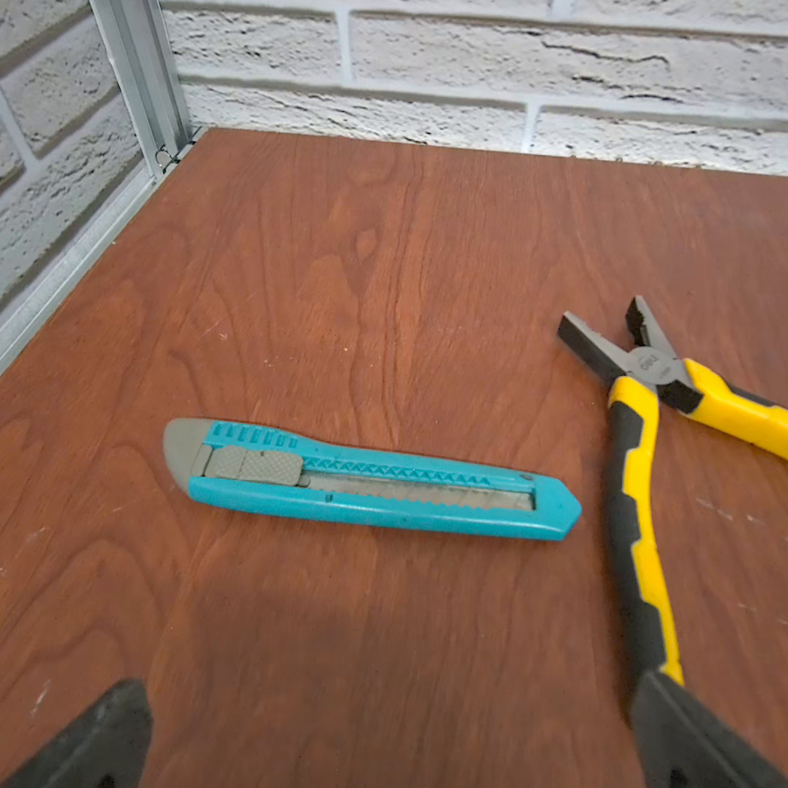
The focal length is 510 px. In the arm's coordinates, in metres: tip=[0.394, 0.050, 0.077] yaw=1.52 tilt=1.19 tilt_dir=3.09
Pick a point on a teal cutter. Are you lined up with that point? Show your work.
Teal cutter: pixel (253, 469)
Spot straight below the gripper: (396, 759)
Offset right in the picture ≈ -0.052 m
Offset up in the picture ≈ 0.083 m
Picture right, in the arm's axes = (cos(yaw), sin(yaw)) = (cos(1.52), sin(1.52)) = (0.051, 0.999)
Picture up, in the arm's axes = (-sin(yaw), cos(yaw)) = (-0.999, 0.051)
Move = offset right · picture right + offset up · picture up = -0.052 · (0.051, 0.999) + 0.083 · (-0.999, 0.051) = (-0.086, -0.048) m
Goal = tip + move = (0.394, 0.050) + (-0.086, -0.048) = (0.308, 0.002) m
Distance to move = √((-0.086)² + (-0.048)²) = 0.098 m
Lined up (within 0.02 m)? 0.098 ≥ 0.02, so no
